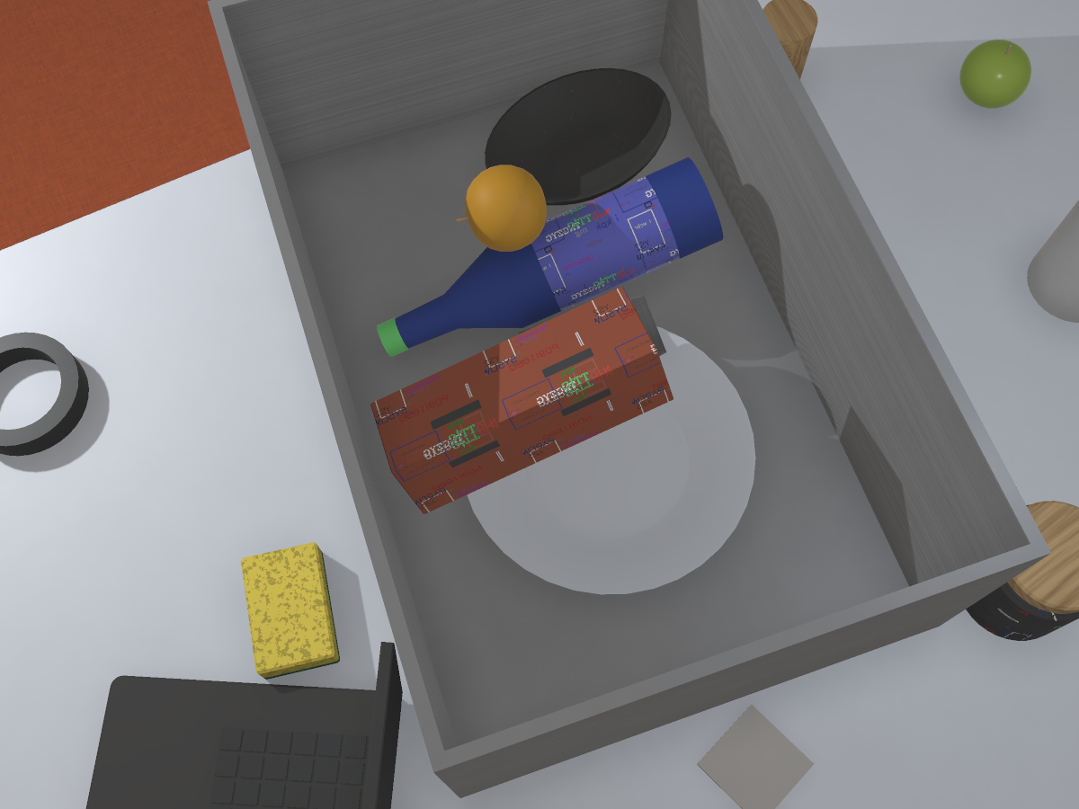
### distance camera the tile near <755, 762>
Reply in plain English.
The distance between the camera and the tile near <755, 762> comes out to 870 millimetres.

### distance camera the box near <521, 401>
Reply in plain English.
The distance between the camera and the box near <521, 401> comes out to 825 millimetres.

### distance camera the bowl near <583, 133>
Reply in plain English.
The distance between the camera and the bowl near <583, 133> comes out to 1061 millimetres.

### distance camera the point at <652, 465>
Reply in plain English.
The distance between the camera and the point at <652, 465> comes out to 958 millimetres.

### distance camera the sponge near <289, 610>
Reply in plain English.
The distance between the camera and the sponge near <289, 610> comes out to 892 millimetres.

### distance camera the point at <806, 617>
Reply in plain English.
The distance between the camera and the point at <806, 617> comes out to 912 millimetres.

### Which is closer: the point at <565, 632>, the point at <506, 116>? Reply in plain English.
Of the two, the point at <565, 632> and the point at <506, 116>, the one nearest the camera is the point at <565, 632>.

